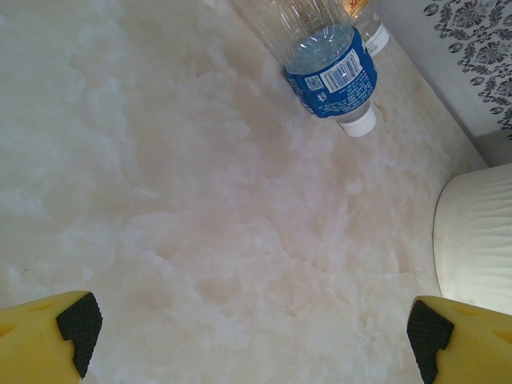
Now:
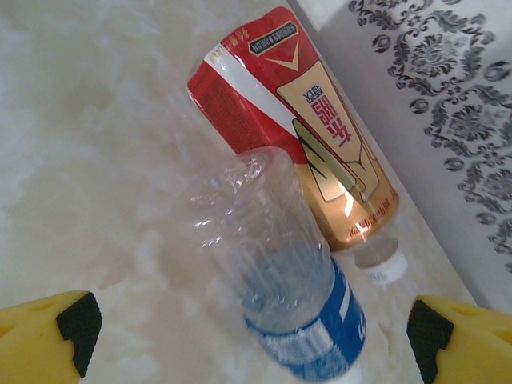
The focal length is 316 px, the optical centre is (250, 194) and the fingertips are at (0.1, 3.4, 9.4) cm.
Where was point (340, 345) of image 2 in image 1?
[367, 71]
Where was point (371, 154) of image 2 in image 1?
out of view
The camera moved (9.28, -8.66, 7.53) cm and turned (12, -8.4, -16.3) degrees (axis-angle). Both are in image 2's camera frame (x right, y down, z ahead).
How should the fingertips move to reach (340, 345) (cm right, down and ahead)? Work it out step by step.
In image 1: (367, 71)
Lens distortion: small
Without the rotation = (367, 71) rotated by (-12, 8.4, 16.3) degrees = (438, 180)
Disparity in y = 180 - 345 = -165 px
Pixels from centre = 180 - 194 = -14 px
Depth = (focal length × move down - pixels from centre × move ahead) / disparity = (316 × (-8.66) - (-14) × 7.53) / (-165) = (-2736.56 - (-105.42)) / (-165) = -2631.14 / (-165) = 15.9 cm
Right of the camera = (x - centre x) × depth / focal length = (340 - 250) × 15.9 / 316 = 4.5 cm
Down from the camera = (y - centre y) × depth / focal length = (345 - 194) × 15.9 / 316 = 7.6 cm
Offset = (right, down, depth) - fingertips = (4.5, 7.6, 15.9) - (0.1, 3.4, 9.4) = (4.4, 4.2, 6.5) cm
Between the fingers? no
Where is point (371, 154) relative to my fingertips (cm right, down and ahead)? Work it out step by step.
In image 1: out of view, so can't triangulate
Depth ≈ 18.5 cm
Right of the camera = (x - centre x) × depth / focal length = (371 - 250) × 18.5 / 316 = 7.1 cm
Down from the camera = (y - centre y) × depth / focal length = (154 - 194) × 18.5 / 316 = -2.3 cm
Offset = (right, down, depth) - fingertips = (7.1, -2.3, 18.5) - (0.1, 3.4, 9.4) = (7.0, -5.7, 9.1) cm
Between the fingers? no
